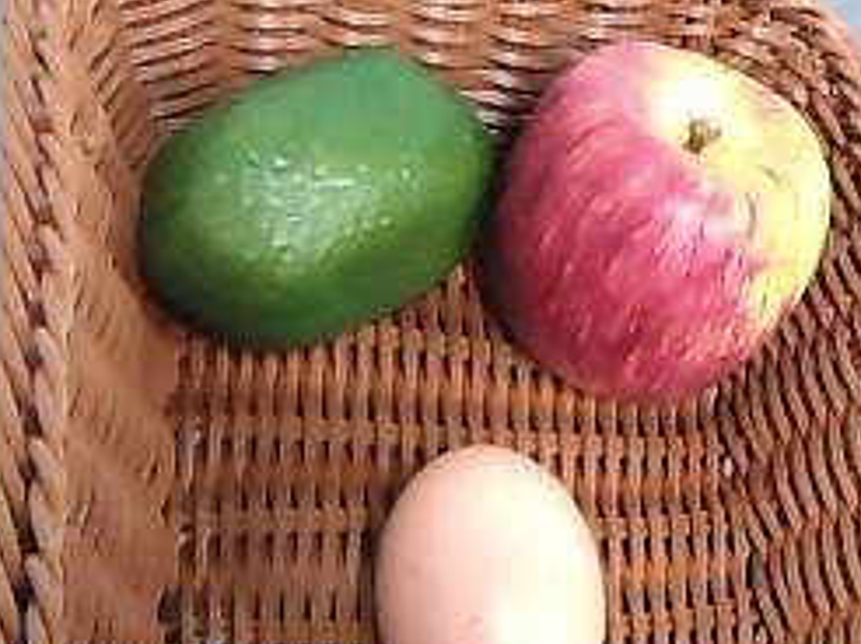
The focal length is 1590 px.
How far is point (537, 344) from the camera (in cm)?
34.8
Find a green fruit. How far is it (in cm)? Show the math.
Location: (320, 194)
Opposite edges: (150, 276), (480, 123)
Size in the image = sqrt((480 - 150)^2 + (276 - 123)^2) = 364 px
True size: about 7.5 cm
Depth = focal length * true size / size in the image = 1590 * 7.5 / 364 = 32.8 cm
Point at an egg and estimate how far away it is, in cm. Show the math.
Location: (484, 579)
Opposite edges: (376, 602), (603, 602)
Size in the image = 603 - 376 = 227 px
True size: about 4.3 cm
Depth = focal length * true size / size in the image = 1590 * 4.3 / 227 = 30.1 cm
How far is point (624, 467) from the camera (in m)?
0.365
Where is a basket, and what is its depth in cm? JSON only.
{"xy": [810, 533], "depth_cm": 34.9}
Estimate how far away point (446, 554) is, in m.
0.297
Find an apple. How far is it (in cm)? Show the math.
Location: (663, 204)
Opposite edges: (576, 383), (732, 70)
Size in the image = sqrt((732 - 576)^2 + (383 - 70)^2) = 350 px
True size: about 7.6 cm
Depth = focal length * true size / size in the image = 1590 * 7.6 / 350 = 34.5 cm
